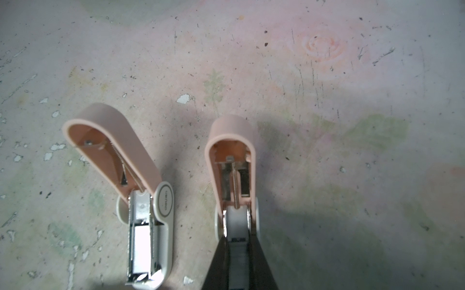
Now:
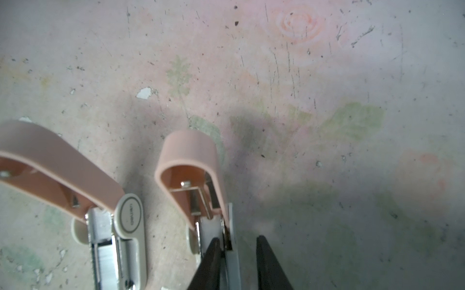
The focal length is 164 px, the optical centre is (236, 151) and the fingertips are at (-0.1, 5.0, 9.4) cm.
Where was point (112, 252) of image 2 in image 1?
[146, 232]
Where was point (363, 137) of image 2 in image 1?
[388, 147]
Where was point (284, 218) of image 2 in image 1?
[308, 219]
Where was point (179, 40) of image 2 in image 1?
[216, 57]
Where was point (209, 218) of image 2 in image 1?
[236, 207]
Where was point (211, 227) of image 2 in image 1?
[237, 215]
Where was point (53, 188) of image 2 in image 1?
[110, 166]
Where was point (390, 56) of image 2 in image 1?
[412, 74]
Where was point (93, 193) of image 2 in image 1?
[141, 172]
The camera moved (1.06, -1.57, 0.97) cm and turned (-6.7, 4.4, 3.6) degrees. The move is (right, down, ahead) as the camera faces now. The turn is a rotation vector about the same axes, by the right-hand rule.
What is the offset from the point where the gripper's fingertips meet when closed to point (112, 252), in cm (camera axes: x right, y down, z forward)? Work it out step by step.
In image 1: (146, 232)
Lens distortion: small
Without the rotation = (146, 232) rotated by (6.7, -4.4, -3.6) degrees = (139, 218)
Parallax in y = 218 − 252 = -34 px
Pixels from centre = 218 − 151 = 67 px
Depth = (focal length × move down − pixels from centre × move ahead) ÷ parallax = (164 × (-1.57) − 67 × 0.97) ÷ (-34) = (-257.48 − 64.99) ÷ (-34) = -322.47 ÷ (-34) = 9.5 cm
Right of the camera ≈ -7.2 cm
Down from the camera ≈ 5.5 cm
Offset = (right, down, depth) − fingertips = (-7.2, 5.5, 9.5) − (-0.1, 5.0, 9.4) = (-7.1, 0.5, 0.1) cm
Between the fingers? no
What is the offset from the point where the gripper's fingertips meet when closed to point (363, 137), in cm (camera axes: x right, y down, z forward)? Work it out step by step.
In image 1: (388, 147)
Lens distortion: small
Without the rotation = (388, 147) rotated by (6.7, -4.4, -3.6) degrees = (367, 120)
Parallax in y = 120 − 137 = -17 px
Pixels from centre = 120 − 151 = -31 px
Depth = (focal length × move down − pixels from centre × move ahead) ÷ parallax = (164 × (-1.57) − (-31) × 0.97) ÷ (-17) = (-257.48 − (-30.07)) ÷ (-17) = -227.41 ÷ (-17) = 13.4 cm
Right of the camera = (x − centre x) × depth ÷ focal length = (363 − 236) × 13.4 ÷ 164 = 10.4 cm
Down from the camera = (y − centre y) × depth ÷ focal length = (137 − 151) × 13.4 ÷ 164 = -1.1 cm
Offset = (right, down, depth) − fingertips = (10.4, -1.1, 13.4) − (-0.1, 5.0, 9.4) = (10.5, -6.1, 4.0) cm
Between the fingers? no
